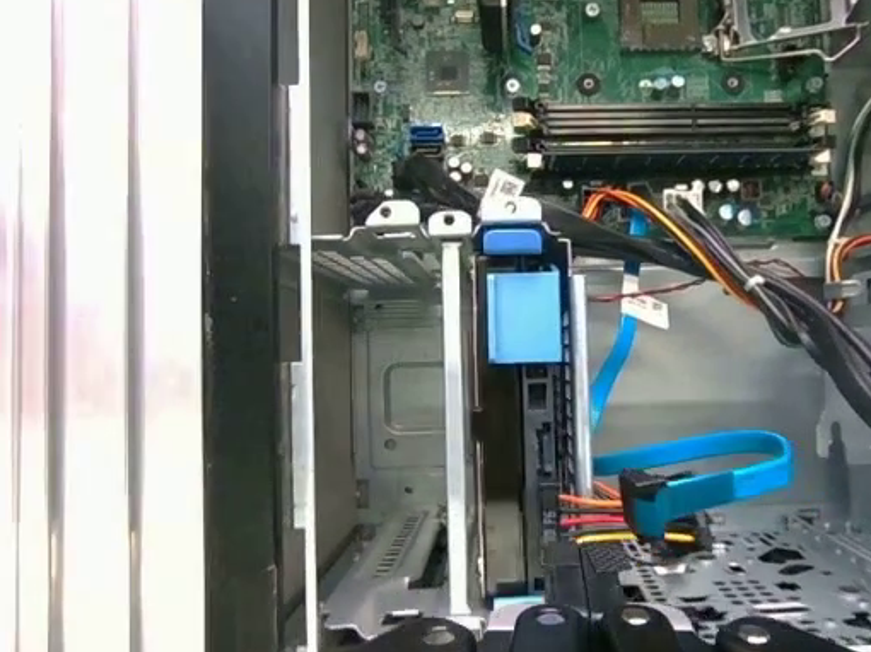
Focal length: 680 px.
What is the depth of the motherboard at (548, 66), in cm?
34.9
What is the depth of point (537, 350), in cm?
19.5
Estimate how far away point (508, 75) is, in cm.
34.3
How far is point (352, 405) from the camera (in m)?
0.343
